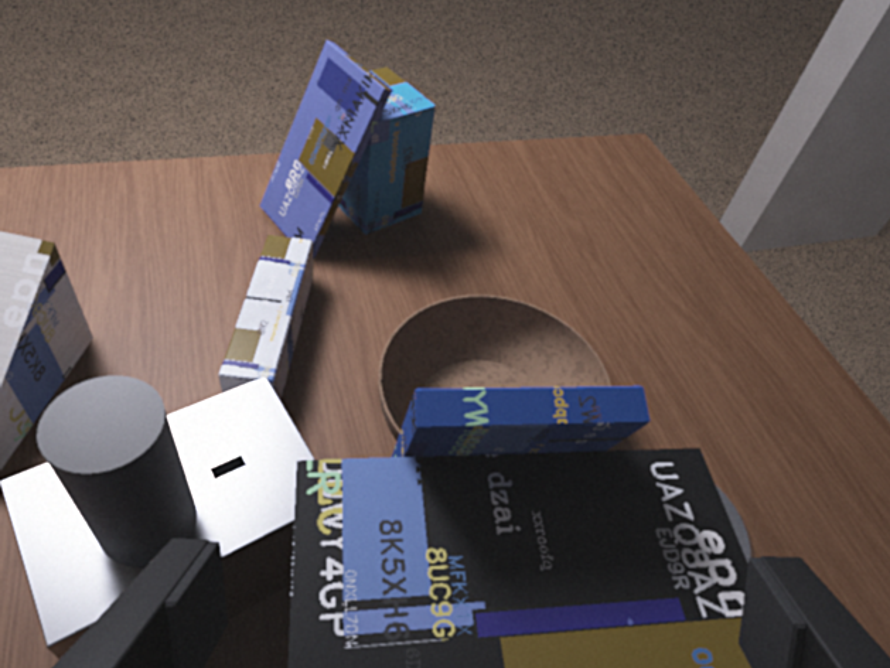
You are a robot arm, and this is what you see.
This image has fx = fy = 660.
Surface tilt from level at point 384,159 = 90 deg
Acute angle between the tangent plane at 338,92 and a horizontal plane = 63 deg
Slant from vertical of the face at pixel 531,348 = 43 deg
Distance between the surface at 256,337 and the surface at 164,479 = 14.6 cm
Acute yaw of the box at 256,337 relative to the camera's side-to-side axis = 87 deg
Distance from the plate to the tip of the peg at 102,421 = 6.7 cm
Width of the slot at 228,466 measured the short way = 0.6 cm
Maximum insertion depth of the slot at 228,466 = 0.9 cm
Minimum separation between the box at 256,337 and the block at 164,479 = 1.9 cm
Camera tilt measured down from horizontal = 48 deg
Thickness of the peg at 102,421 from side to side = 3.5 cm
